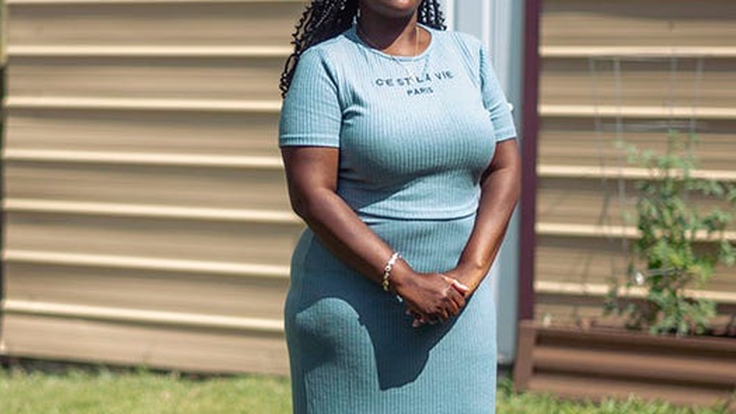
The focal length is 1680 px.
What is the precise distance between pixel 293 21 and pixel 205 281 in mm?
1284

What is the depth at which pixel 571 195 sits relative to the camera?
7.28 meters

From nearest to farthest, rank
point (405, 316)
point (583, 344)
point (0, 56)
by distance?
point (405, 316), point (583, 344), point (0, 56)

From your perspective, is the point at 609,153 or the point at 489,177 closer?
the point at 489,177

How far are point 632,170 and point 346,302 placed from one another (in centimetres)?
371

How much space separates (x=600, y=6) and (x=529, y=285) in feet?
4.02

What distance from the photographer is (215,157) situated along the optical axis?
7.84 meters

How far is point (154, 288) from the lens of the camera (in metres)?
7.99

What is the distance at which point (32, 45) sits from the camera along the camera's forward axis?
8.23m

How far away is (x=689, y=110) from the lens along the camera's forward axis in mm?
7084

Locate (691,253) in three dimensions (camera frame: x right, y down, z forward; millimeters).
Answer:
(1321, 191, 6984)

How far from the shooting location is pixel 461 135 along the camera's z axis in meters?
3.63

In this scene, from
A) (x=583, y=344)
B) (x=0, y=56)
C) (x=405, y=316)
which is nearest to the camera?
(x=405, y=316)

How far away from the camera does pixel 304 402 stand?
12.3 feet

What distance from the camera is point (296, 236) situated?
7781 millimetres

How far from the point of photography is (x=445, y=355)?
366 centimetres

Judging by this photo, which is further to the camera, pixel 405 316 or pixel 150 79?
pixel 150 79

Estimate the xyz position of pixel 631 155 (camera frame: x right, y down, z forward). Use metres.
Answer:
(1.09, -0.21, 7.10)

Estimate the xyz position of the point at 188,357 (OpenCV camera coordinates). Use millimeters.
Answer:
(-852, 713, 7925)

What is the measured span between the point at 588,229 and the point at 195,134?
1.92 m

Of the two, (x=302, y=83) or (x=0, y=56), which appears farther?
(x=0, y=56)

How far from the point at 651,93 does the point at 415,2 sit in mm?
3653

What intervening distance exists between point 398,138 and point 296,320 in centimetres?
47
